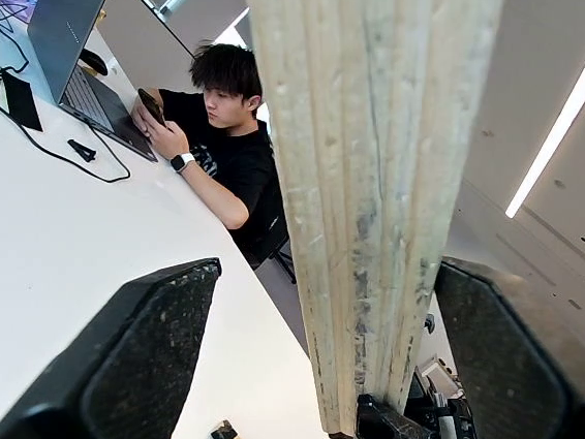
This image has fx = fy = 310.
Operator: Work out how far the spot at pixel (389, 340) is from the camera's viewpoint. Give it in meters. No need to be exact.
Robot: About 0.09 m.
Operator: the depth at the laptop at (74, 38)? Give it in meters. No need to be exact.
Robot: About 0.63 m.
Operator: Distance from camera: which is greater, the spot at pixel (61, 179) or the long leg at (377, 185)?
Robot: The spot at pixel (61, 179).
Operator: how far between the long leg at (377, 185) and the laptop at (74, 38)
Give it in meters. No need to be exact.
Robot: About 0.76 m.
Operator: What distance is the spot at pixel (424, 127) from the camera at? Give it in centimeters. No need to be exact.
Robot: About 6 cm.
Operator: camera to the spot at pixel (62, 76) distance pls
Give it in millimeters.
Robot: About 634 mm.
